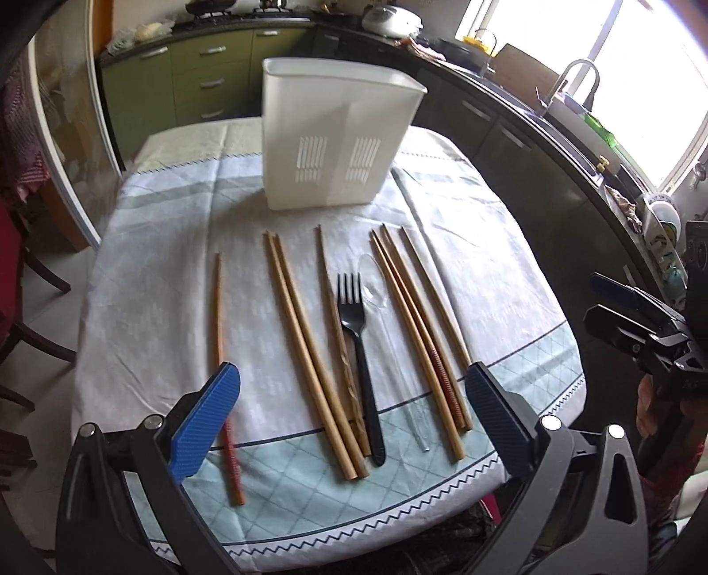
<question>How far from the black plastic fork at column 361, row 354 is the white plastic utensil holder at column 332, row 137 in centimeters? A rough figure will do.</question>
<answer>19</answer>
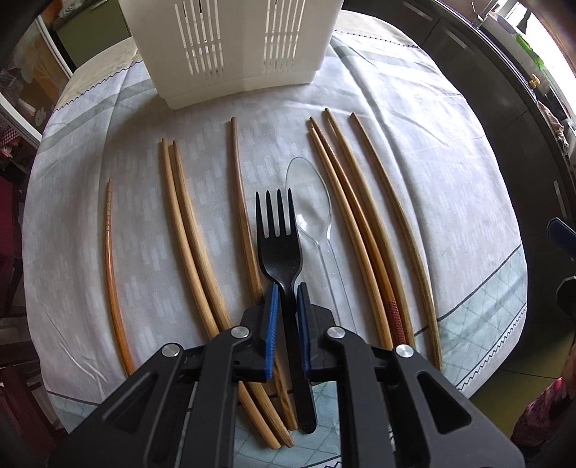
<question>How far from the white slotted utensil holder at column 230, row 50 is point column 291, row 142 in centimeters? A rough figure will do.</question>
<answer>8</answer>
